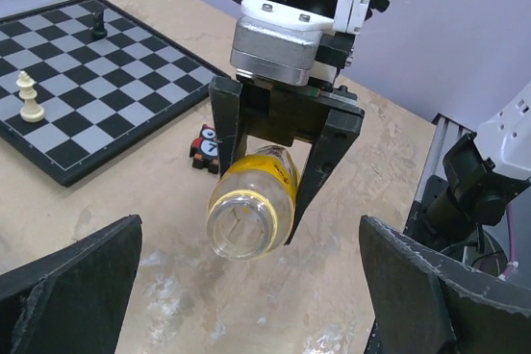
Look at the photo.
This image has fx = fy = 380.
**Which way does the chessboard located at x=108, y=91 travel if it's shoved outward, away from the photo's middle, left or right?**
Left.

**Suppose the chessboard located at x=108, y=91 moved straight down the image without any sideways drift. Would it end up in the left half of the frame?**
Yes.

